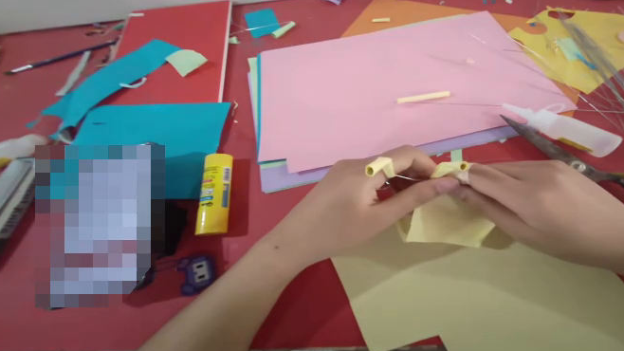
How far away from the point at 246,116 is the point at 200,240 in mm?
173

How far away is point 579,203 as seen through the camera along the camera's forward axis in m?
0.149

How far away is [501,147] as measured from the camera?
252mm

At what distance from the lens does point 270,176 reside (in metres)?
0.316

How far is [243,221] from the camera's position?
31.0cm

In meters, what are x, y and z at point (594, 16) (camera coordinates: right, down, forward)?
(0.332, -0.248, 0.260)

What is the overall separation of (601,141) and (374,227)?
0.219 metres

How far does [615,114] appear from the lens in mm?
226

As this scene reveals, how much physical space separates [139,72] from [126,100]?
0.052 m

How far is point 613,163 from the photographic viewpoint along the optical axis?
21.5cm

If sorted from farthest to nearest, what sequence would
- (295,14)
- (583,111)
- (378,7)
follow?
(295,14) → (378,7) → (583,111)

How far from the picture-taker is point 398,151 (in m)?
0.192

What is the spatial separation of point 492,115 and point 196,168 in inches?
12.29

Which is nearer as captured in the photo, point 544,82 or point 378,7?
point 544,82

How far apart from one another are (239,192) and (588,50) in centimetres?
43.0

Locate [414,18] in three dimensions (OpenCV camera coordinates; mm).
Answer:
(129, -269, 333)

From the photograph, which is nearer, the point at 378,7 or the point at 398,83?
the point at 398,83

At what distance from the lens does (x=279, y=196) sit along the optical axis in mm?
306

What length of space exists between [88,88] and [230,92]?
0.180m

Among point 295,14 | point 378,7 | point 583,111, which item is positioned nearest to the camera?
point 583,111

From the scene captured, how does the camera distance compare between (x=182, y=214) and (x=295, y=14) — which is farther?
(x=295, y=14)

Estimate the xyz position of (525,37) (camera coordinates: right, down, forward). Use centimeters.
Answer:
(24.7, -21.3, 27.9)

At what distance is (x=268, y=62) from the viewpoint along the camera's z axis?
37.6 centimetres
